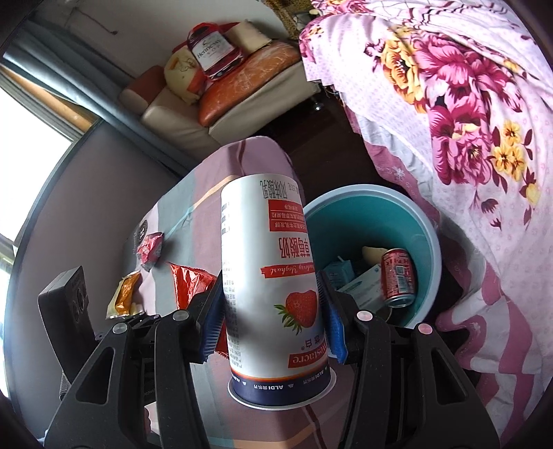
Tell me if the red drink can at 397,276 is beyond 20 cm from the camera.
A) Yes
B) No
A
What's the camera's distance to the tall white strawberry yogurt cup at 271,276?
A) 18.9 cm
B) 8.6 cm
B
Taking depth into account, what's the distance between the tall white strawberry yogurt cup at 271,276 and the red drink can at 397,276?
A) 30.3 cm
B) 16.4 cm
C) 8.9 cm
A
